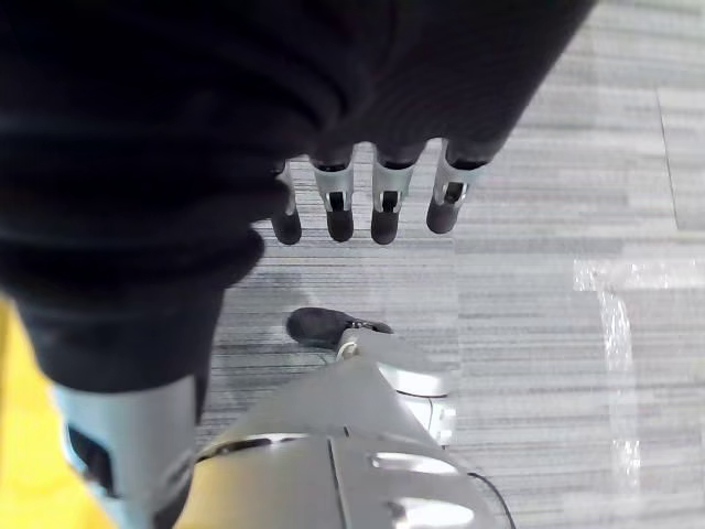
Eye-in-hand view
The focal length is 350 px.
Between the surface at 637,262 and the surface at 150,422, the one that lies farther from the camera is the surface at 637,262.
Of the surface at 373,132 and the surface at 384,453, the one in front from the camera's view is the surface at 373,132.
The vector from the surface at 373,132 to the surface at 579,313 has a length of 67.2 cm.
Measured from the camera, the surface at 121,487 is 6.5 cm away.
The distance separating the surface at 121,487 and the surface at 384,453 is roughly 9.7 cm.
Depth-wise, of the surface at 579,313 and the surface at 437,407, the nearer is the surface at 437,407.
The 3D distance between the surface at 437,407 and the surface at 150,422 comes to 27.4 cm.
